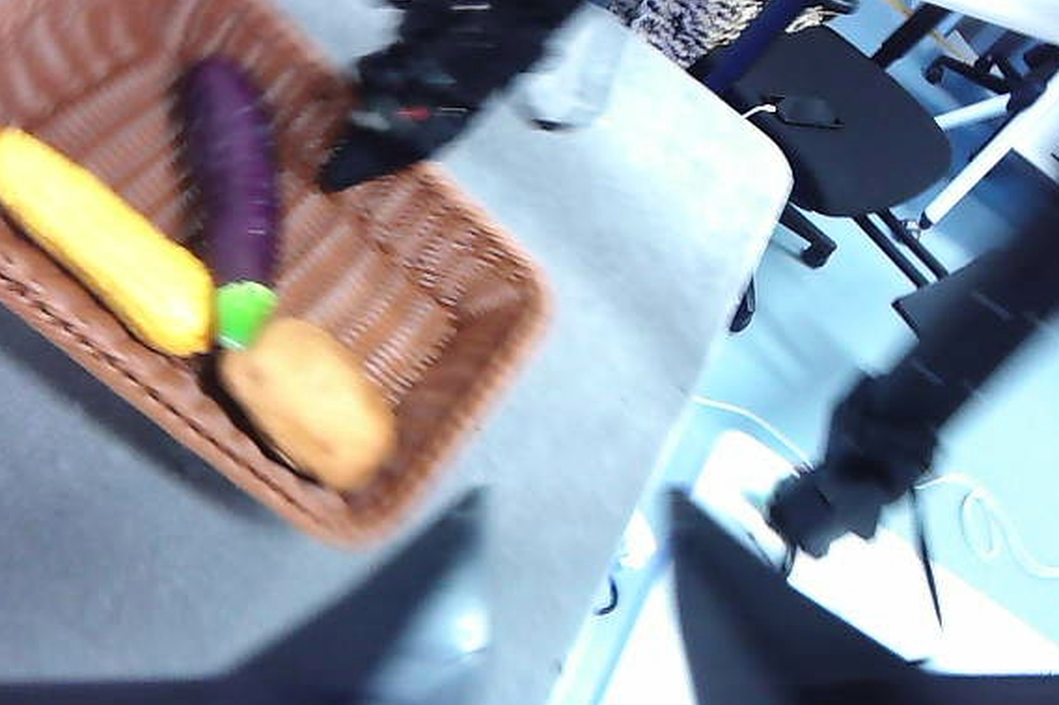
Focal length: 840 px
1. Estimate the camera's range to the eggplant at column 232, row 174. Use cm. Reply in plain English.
In camera coordinates, the eggplant at column 232, row 174 has a depth of 47.7 cm.
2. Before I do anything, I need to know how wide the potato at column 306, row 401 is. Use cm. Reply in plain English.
A grasp on the potato at column 306, row 401 requires a jaw opening of about 6.6 cm.
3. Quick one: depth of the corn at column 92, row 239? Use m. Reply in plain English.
Looking through the camera, the corn at column 92, row 239 is about 0.431 m away.
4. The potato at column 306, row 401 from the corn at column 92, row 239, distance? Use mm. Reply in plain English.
Straight-line distance, the potato at column 306, row 401 to the corn at column 92, row 239: 133 mm.
